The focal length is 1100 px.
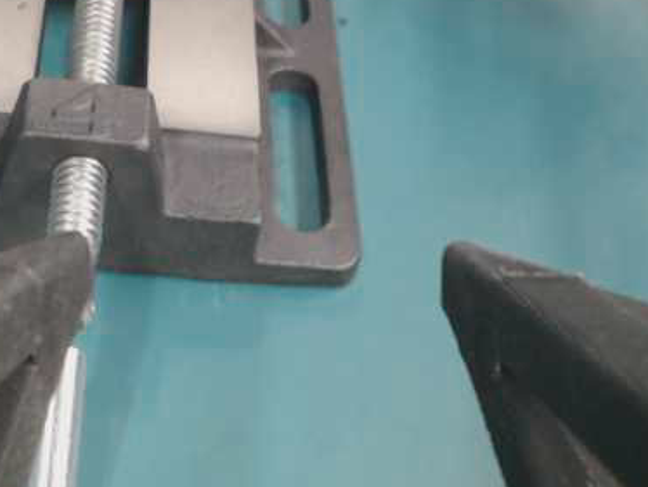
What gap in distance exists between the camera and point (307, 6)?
0.395 m

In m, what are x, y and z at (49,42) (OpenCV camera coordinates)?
(-0.090, -0.066, 0.354)

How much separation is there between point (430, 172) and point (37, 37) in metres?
0.134

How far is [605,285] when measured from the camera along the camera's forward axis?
35.4 centimetres

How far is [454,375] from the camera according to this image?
1.046 feet

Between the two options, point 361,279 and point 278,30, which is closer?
point 361,279

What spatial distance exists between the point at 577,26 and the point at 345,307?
0.177m

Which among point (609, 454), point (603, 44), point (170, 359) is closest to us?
point (609, 454)

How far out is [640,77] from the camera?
42.3 cm

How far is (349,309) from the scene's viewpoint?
0.324m

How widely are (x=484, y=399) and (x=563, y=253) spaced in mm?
215

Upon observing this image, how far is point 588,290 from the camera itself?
13.5 cm

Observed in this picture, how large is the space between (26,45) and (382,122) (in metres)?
0.124

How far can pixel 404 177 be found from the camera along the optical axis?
0.362 metres

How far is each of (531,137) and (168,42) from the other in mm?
134

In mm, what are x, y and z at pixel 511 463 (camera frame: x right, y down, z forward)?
(24, 28, 142)

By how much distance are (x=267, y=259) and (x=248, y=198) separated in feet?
0.068

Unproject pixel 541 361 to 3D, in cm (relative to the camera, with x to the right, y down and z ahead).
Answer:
(2.5, 1.4, 12.9)

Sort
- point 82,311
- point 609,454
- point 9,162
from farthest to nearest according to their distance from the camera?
point 9,162 → point 82,311 → point 609,454

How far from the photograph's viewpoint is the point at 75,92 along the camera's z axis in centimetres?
27.2

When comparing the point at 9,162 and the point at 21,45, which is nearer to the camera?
the point at 9,162

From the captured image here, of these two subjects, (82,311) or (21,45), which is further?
(21,45)

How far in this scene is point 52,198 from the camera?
26.7cm
